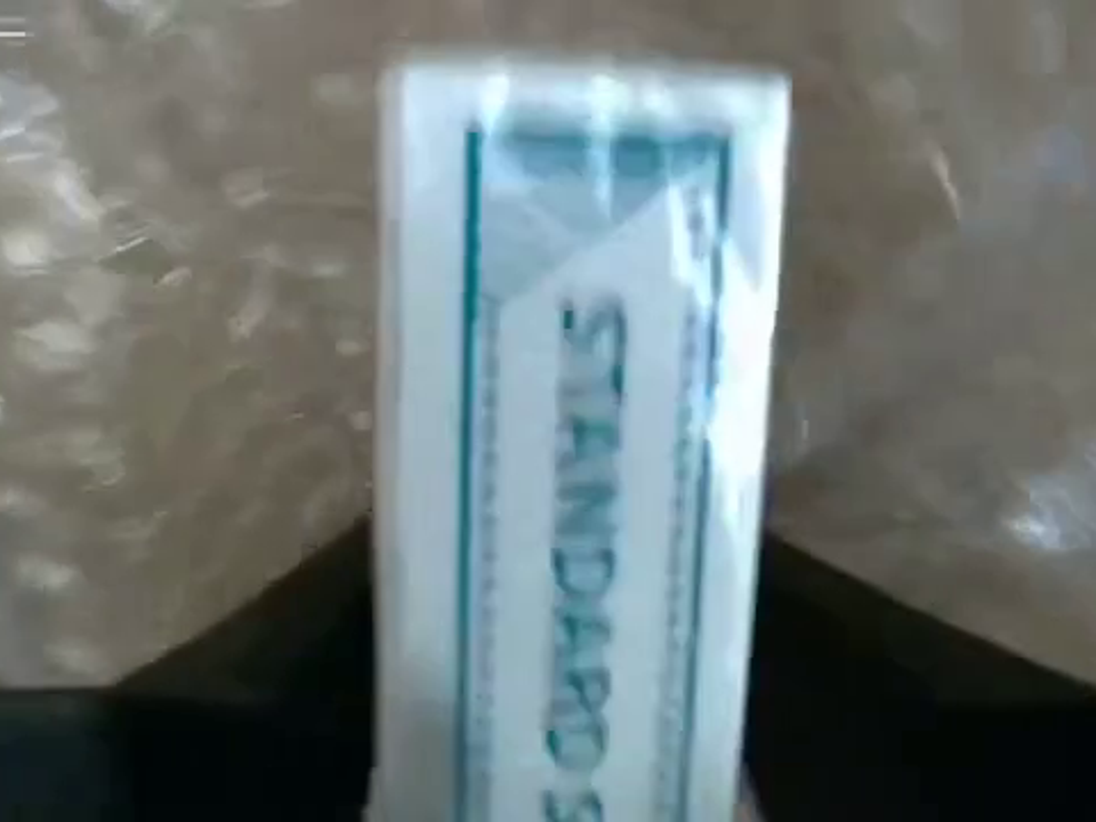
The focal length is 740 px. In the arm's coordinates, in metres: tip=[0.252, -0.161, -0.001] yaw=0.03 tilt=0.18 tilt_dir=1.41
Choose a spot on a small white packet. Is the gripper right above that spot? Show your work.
Small white packet: at (585, 434)
Where the gripper would land: (553, 536)
Error right in the image ~ -0.002 m
Error up in the image ~ 0.024 m
Image right, in the arm's axes = (cos(yaw), sin(yaw)) = (cos(0.03), sin(0.03)) = (1.000, 0.030)
Image up, in the arm's axes = (-sin(yaw), cos(yaw)) = (-0.030, 1.000)
Move = error right * image right + error up * image up = -0.002 * (1.000, 0.030) + 0.024 * (-0.030, 1.000) = (-0.003, 0.024) m
New position = tip + move = (0.252, -0.161) + (-0.003, 0.024) = (0.249, -0.137) m
Distance to move = sqrt((-0.003)**2 + 0.024**2) = 0.024 m
Lined up (within 0.02 m)? 0.024 >= 0.02, so no
